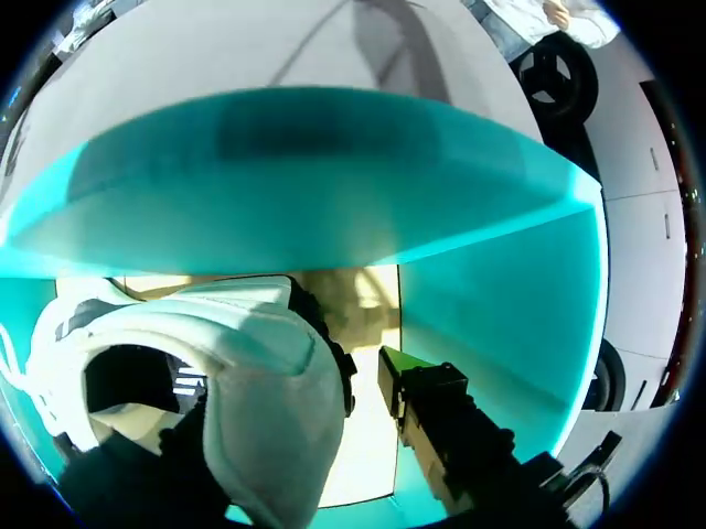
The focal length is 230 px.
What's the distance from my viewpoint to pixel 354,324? 158 millimetres
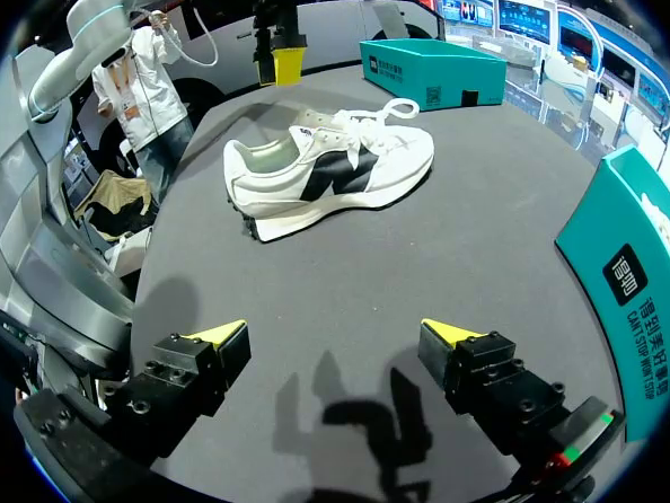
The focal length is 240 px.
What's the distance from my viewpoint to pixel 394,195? 294 millimetres
